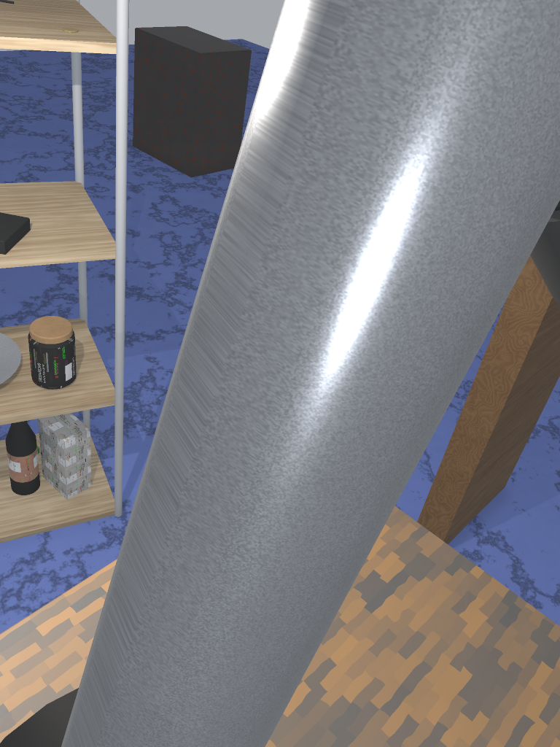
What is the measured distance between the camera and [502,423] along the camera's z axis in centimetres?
132.8

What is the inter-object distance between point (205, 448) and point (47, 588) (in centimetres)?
131.5

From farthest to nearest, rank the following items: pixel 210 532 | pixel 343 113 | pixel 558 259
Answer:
pixel 558 259, pixel 210 532, pixel 343 113

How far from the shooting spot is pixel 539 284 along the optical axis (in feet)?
3.70

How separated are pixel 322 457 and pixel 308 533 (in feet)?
0.07

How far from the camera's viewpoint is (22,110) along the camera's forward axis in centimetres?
346.6

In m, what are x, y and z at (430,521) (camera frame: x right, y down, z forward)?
(0.332, 0.326, 1.493)

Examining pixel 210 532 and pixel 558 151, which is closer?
pixel 558 151

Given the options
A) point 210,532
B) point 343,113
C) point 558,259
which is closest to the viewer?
point 343,113

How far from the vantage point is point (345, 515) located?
0.461 ft

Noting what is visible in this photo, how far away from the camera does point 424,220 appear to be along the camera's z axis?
0.354 feet

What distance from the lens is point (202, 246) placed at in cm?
255.3

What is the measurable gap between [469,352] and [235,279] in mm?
47

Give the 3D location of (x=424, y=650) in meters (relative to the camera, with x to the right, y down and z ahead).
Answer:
(0.118, 0.226, 0.553)

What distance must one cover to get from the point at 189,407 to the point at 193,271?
230.2 centimetres

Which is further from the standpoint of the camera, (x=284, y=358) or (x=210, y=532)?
(x=210, y=532)

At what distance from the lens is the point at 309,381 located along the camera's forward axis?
0.404ft

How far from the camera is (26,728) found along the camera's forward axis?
24.7 centimetres

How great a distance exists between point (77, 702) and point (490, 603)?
1.563 ft

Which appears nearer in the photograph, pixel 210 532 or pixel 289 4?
pixel 289 4

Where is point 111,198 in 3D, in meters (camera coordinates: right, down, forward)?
(-0.694, -0.721, 2.780)

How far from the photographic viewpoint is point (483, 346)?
7.463ft

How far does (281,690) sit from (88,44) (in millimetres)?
930
